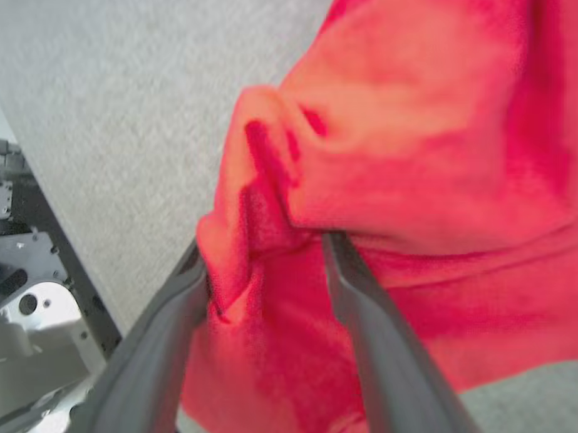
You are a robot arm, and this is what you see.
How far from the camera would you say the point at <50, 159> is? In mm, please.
136 mm.
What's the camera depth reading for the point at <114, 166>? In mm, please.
133 mm.
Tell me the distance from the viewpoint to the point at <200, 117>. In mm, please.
131 mm.
